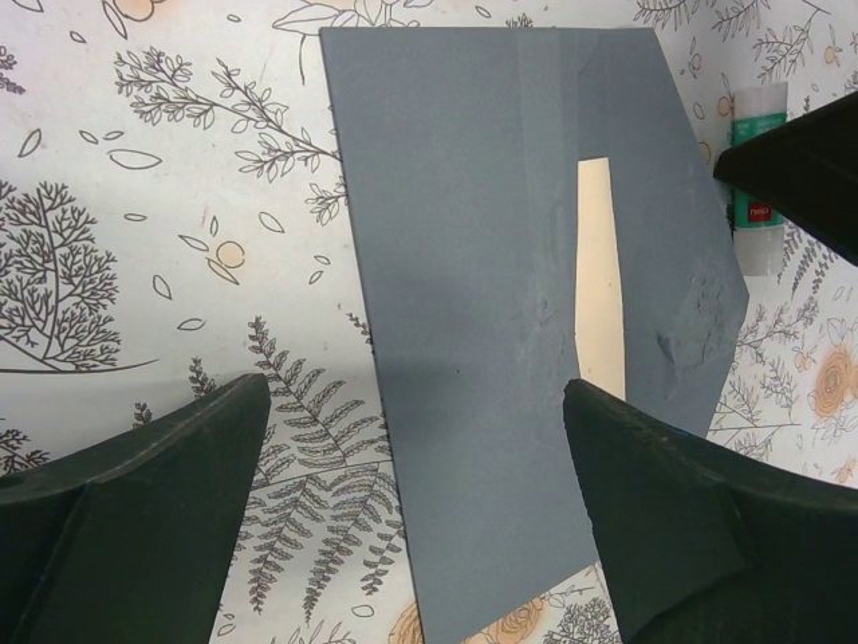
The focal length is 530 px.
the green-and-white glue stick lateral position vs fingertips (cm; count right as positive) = +15
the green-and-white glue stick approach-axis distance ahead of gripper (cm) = 13
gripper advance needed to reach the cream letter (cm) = 7
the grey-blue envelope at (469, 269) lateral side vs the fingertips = right
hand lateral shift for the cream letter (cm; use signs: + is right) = +7
